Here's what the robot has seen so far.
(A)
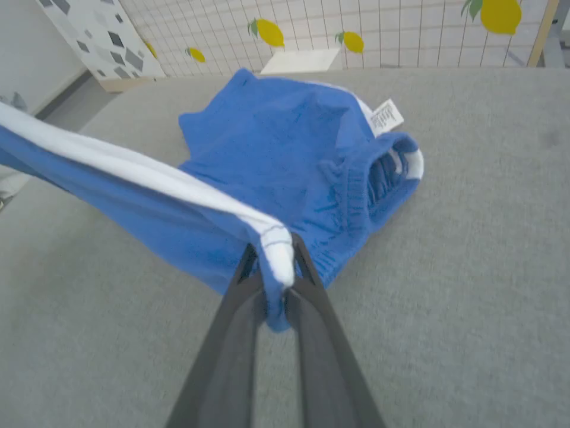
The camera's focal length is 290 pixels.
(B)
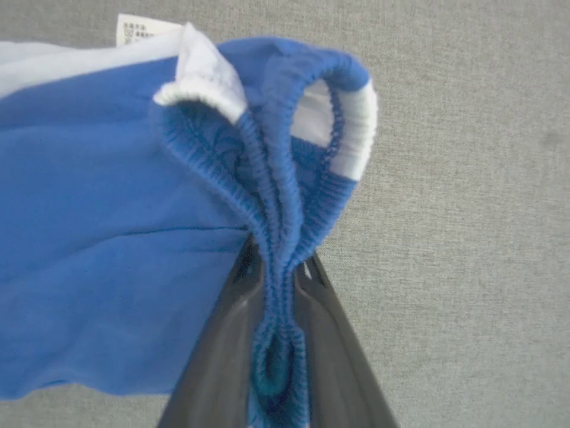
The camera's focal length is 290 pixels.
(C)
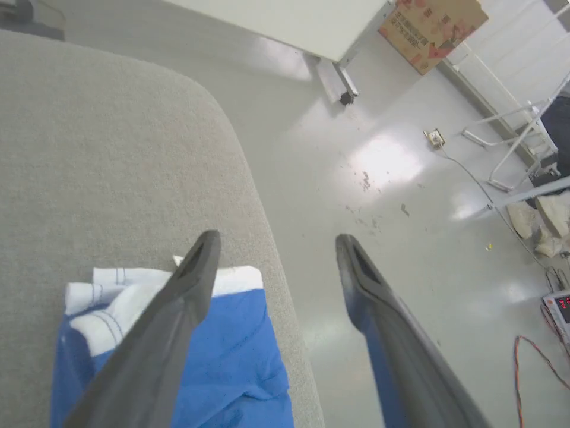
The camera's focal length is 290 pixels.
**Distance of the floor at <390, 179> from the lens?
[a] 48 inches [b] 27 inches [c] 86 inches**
a

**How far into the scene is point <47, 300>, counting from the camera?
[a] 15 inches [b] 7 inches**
b

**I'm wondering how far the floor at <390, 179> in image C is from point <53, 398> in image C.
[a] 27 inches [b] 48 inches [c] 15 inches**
b

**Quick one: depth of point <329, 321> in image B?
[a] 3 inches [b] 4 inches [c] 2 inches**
a

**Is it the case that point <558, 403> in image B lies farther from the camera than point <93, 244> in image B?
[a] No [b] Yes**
b

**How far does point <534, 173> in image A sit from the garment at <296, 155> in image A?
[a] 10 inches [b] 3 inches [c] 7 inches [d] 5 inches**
c

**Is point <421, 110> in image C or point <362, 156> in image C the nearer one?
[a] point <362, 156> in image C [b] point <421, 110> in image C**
a

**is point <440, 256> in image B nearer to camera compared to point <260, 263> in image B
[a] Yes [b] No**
b

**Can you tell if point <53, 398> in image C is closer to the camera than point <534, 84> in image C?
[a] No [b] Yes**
b

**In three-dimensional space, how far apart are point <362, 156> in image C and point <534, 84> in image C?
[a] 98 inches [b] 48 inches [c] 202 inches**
a

